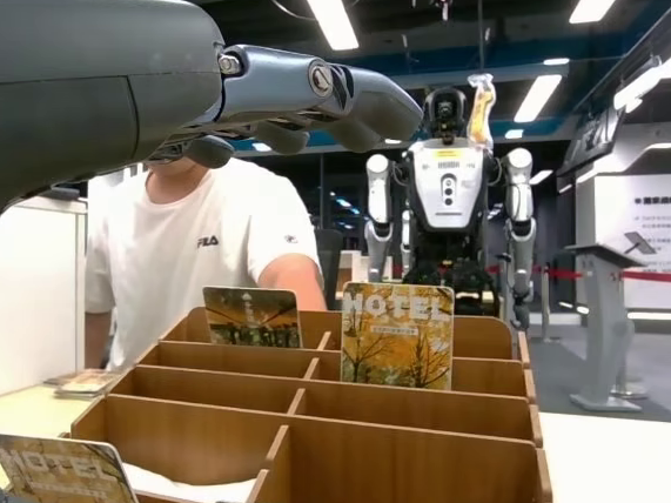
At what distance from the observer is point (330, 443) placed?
0.693 feet

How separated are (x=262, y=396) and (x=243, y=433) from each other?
0.093 feet

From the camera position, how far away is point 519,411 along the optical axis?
21.8 centimetres

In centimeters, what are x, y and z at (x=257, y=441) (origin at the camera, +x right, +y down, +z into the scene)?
(-3.5, 8.5, 22.3)

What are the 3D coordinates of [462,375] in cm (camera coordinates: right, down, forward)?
(6.1, 6.0, 25.3)

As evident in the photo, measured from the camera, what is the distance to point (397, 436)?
0.20 m

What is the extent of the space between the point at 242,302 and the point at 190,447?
79 millimetres

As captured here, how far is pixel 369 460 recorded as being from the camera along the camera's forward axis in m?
0.21

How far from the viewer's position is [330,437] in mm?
211

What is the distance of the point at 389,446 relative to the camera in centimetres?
20.5

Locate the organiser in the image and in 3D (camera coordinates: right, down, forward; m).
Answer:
[401, 465], at (0.026, 0.085, 0.204)

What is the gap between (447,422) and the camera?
22.6 centimetres

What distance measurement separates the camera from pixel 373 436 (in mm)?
207
